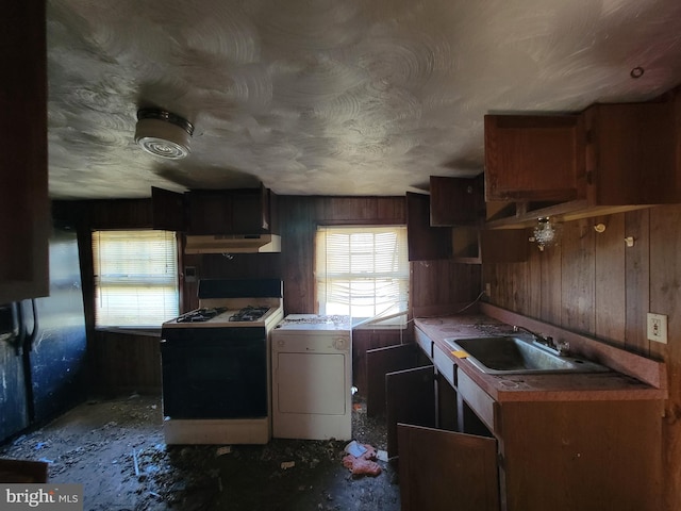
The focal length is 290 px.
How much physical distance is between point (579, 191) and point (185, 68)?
1.52 metres

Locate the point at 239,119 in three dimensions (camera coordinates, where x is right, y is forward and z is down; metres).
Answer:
(-0.45, 1.27, -0.60)

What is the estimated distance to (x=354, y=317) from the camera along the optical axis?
294cm

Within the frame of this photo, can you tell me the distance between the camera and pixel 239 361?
2148 mm

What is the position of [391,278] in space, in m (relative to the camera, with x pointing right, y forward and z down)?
(0.51, 2.91, 0.23)

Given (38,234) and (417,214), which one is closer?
(38,234)

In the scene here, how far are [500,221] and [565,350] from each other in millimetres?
813

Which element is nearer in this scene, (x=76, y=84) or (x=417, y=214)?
(x=76, y=84)

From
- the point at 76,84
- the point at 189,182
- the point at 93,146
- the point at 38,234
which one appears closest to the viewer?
the point at 38,234

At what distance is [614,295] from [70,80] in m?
2.41

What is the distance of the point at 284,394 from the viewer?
2.22 m

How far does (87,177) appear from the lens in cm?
221

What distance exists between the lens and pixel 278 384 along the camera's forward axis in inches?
87.7

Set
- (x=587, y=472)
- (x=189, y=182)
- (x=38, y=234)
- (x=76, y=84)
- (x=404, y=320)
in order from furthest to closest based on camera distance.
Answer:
(x=404, y=320)
(x=189, y=182)
(x=587, y=472)
(x=76, y=84)
(x=38, y=234)

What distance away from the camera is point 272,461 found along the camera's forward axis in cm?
201

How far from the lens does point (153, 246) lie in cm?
304

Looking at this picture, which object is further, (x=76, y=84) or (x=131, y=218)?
(x=131, y=218)

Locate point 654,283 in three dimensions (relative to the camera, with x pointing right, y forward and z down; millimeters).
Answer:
(1312, 1197, 118)

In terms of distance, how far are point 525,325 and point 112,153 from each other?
2921mm

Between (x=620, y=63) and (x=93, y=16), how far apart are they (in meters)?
1.51

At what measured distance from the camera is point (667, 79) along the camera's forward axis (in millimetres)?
994

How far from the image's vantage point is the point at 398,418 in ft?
6.58

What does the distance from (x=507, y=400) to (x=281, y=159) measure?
5.65ft
